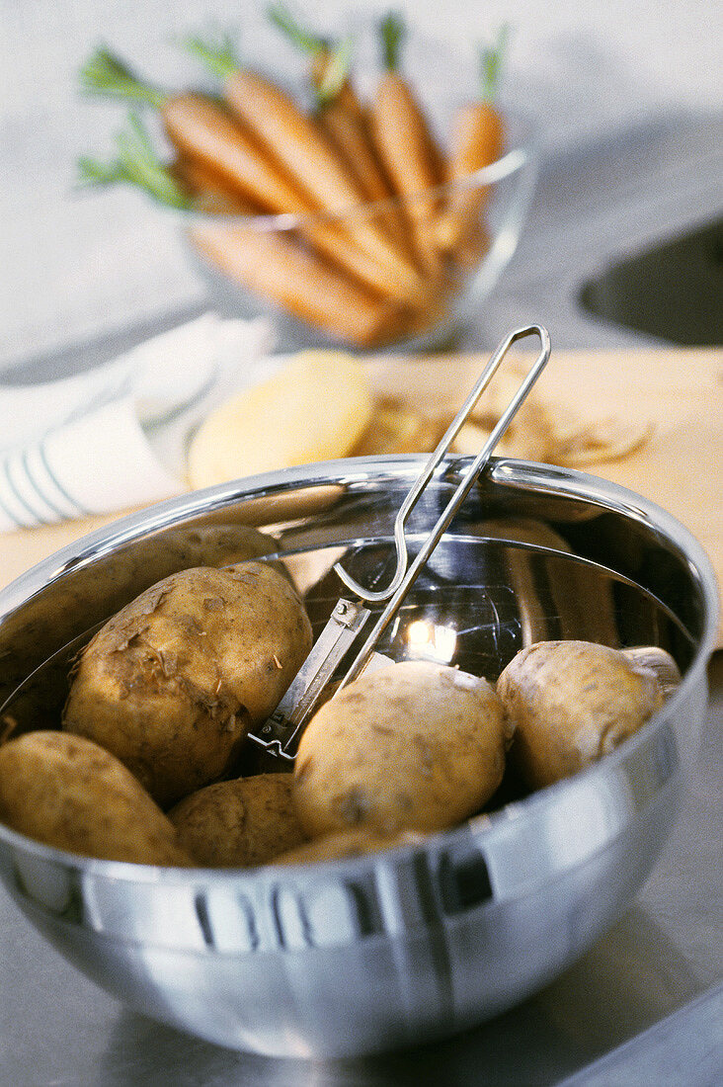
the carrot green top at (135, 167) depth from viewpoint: 34 in
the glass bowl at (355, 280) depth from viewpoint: 33 in
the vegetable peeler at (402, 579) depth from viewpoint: 22 in
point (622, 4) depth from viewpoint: 42 in
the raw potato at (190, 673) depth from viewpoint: 21 in
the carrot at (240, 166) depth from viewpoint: 34 in
